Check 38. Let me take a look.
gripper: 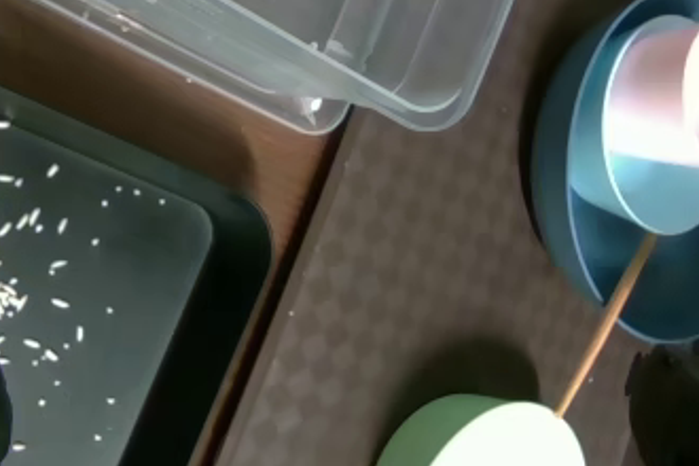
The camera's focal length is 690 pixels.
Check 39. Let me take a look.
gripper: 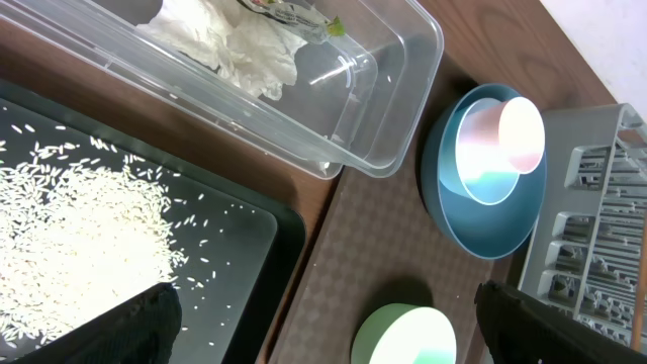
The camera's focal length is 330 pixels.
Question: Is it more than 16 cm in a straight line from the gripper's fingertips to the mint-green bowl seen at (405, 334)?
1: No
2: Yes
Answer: 2

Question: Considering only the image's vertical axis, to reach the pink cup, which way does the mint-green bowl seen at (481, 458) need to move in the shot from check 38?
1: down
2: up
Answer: 2

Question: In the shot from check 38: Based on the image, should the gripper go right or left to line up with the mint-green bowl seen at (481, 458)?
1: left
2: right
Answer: 2

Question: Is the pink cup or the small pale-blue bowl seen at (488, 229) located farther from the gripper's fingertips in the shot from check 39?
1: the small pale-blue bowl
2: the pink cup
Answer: 1

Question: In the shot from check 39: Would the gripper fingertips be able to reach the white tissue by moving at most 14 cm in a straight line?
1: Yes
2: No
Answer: 2

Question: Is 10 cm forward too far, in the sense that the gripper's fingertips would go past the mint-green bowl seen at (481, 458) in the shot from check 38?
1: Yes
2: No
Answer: 2

